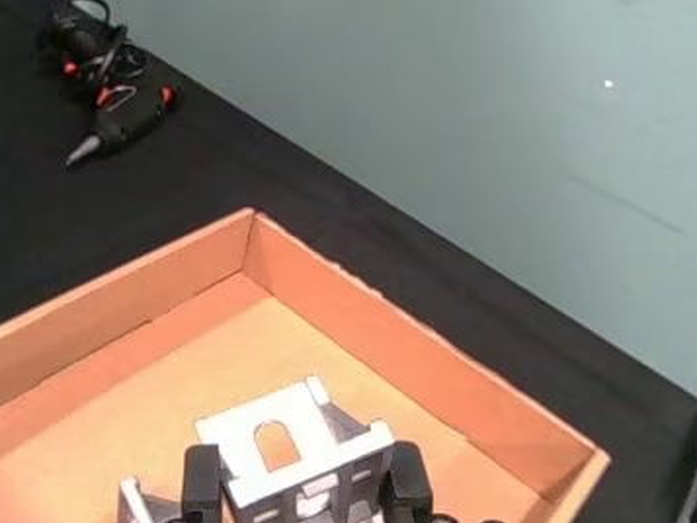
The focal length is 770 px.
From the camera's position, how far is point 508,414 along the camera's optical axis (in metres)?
0.351

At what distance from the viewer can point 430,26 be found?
0.755 m

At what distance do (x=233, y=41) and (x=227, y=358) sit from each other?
0.649 m

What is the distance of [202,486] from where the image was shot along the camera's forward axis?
149 mm

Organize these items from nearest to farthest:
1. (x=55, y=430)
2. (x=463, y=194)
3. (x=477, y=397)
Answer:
(x=55, y=430) → (x=477, y=397) → (x=463, y=194)

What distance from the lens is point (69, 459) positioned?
29.8 cm

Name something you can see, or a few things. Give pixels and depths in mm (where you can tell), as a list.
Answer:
- angle iron (286, 449)
- box floor (112, 402): 325 mm

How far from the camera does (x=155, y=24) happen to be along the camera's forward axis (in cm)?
100.3

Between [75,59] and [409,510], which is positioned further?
[75,59]

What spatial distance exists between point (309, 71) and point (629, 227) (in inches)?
14.88

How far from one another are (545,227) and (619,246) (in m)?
0.069

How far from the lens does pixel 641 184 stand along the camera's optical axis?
69.4 centimetres

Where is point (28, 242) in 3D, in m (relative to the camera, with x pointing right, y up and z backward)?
(-0.168, 0.009, -0.388)

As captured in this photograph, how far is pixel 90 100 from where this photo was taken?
1.669 feet

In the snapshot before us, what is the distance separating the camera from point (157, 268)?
0.350m

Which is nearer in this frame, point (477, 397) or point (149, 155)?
point (477, 397)

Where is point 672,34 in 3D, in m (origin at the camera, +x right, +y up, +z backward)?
(0.254, 0.181, -0.632)

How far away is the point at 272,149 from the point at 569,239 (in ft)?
1.149
